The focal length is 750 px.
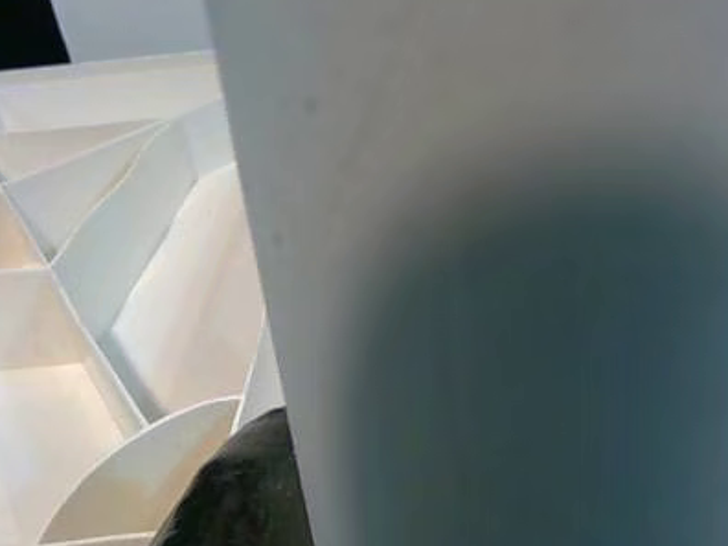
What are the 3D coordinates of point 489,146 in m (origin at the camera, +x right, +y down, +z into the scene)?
(0.008, -0.008, 0.049)

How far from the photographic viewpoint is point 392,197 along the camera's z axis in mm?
52

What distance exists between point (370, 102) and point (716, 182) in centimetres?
2.3

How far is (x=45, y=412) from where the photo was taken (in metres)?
0.226

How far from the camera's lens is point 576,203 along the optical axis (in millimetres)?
48

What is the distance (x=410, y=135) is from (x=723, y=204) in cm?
2.1

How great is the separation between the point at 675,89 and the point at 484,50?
0.040 ft

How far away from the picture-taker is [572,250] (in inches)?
1.94

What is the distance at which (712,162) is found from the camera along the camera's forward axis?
4.6 cm

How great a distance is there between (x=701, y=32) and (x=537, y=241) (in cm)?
1.6

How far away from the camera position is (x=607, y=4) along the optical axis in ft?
0.145

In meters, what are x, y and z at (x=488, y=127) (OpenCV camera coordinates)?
(0.008, -0.009, 0.049)

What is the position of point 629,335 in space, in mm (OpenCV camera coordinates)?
(18, 4, 50)

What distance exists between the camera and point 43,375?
0.242 metres

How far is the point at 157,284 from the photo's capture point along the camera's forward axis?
0.293 meters

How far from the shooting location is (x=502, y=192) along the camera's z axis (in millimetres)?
50
